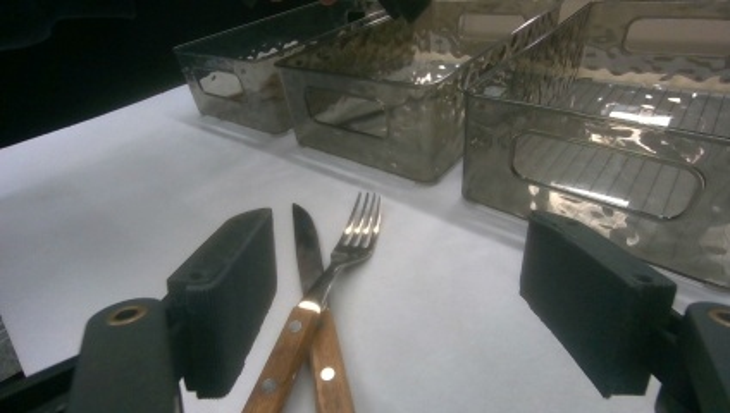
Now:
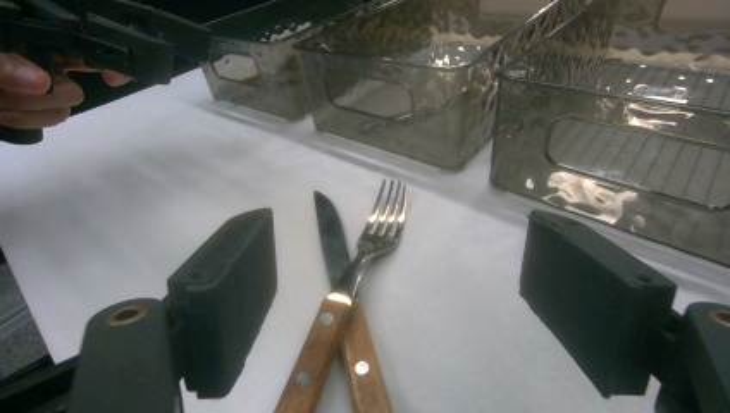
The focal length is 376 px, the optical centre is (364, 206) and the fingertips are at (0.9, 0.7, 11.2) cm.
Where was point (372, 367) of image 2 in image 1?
[338, 373]
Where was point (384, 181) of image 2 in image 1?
[360, 194]
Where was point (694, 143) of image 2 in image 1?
[655, 159]
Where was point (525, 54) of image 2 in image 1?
[495, 72]
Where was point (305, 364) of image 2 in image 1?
[272, 370]
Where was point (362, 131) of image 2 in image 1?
[341, 146]
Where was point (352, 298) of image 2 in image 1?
[321, 306]
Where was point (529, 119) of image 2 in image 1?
[496, 135]
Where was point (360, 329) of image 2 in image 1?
[328, 336]
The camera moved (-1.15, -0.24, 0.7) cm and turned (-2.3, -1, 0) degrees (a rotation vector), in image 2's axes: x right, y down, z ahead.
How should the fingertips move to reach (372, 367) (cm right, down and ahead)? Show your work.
In image 1: (338, 373)
Lens distortion: small
With the camera's turn undone = (338, 373) rotated by (2.3, 1, 0) degrees = (345, 355)
Shift in x = 345 - 372 = -27 px
Pixels from centre = 345 - 364 = -19 px
Depth = (focal length × move right - pixels from centre × move ahead) / shift = (376 × (-1.15) - (-19) × 0.7) / (-27) = (-432.4 - (-13.3)) / (-27) = -419.1 / (-27) = 15.5 cm
Right of the camera = (x - centre x) × depth / focal length = (372 - 364) × 15.5 / 376 = 0.3 cm
Down from the camera = (y - centre y) × depth / focal length = (367 - 206) × 15.5 / 376 = 6.6 cm
From the fingertips = (right, down, depth) - fingertips = (0.3, 6.6, 15.5) - (0.9, 0.7, 11.2) = (-0.6, 5.9, 4.3) cm
Would closing now pinch that exact spot? no
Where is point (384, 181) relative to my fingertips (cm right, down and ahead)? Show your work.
In image 1: (360, 194)
Lens distortion: small
With the camera's turn undone = (360, 194) rotated by (2.3, 1, 0) degrees = (367, 179)
Shift in x = 367 - 384 = -17 px
Pixels from centre = 367 - 364 = 3 px
Depth = (focal length × move right - pixels from centre × move ahead) / shift = (376 × (-1.15) - 3 × 0.7) / (-17) = (-432.4 - 2.1) / (-17) = -434.5 / (-17) = 25.6 cm
Right of the camera = (x - centre x) × depth / focal length = (384 - 364) × 25.6 / 376 = 1.4 cm
Down from the camera = (y - centre y) × depth / focal length = (181 - 206) × 25.6 / 376 = -1.7 cm
From the fingertips = (right, down, depth) - fingertips = (1.4, -1.7, 25.6) - (0.9, 0.7, 11.2) = (0.5, -2.4, 14.4) cm
Would closing now pinch that exact spot? no
